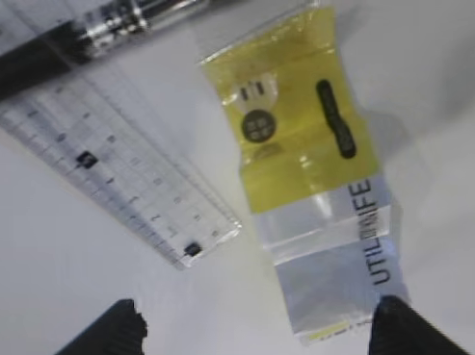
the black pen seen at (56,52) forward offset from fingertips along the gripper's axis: 0.038 m
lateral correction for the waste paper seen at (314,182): right by 0.018 m
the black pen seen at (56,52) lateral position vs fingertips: left by 0.053 m
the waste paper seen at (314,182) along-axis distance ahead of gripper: 0.028 m
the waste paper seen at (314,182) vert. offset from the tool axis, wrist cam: up by 0.025 m
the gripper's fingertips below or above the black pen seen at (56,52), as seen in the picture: below
